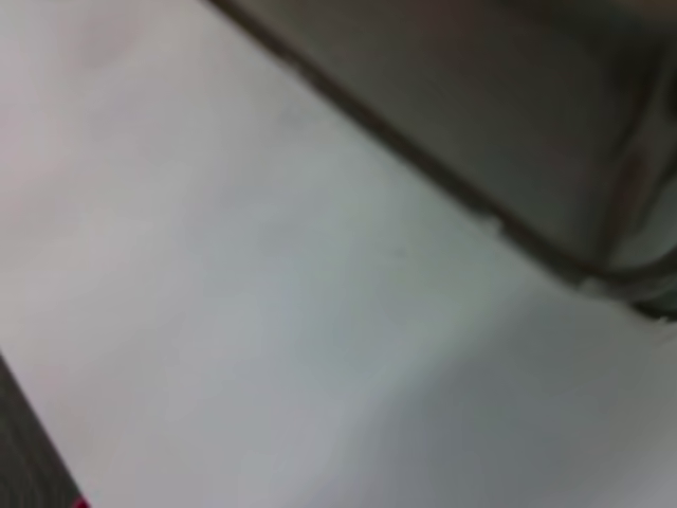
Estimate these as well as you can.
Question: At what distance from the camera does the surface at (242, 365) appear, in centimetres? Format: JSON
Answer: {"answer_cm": 35.1}

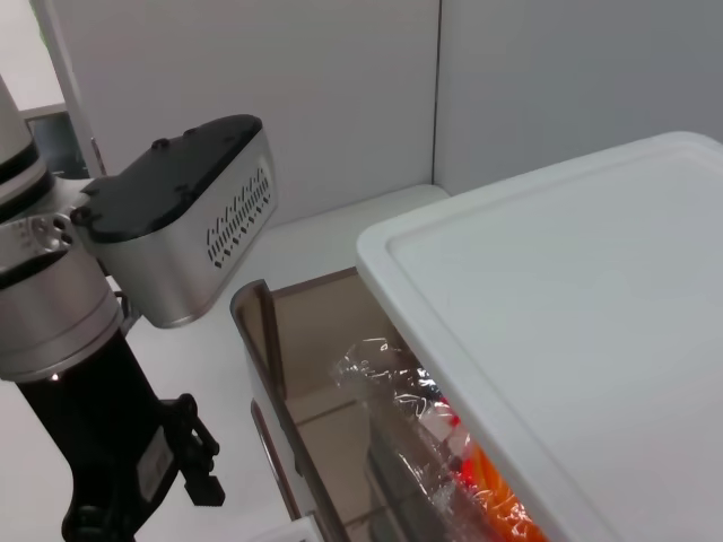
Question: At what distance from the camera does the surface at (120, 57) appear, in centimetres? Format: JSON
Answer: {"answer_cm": 69.3}

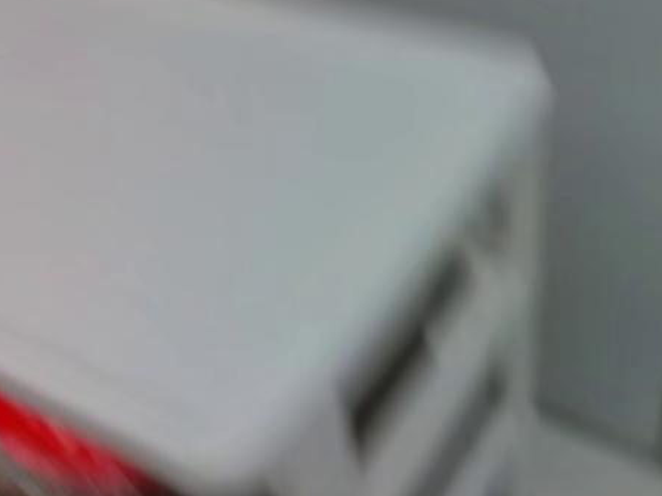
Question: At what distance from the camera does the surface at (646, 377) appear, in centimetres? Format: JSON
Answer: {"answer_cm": 54.2}

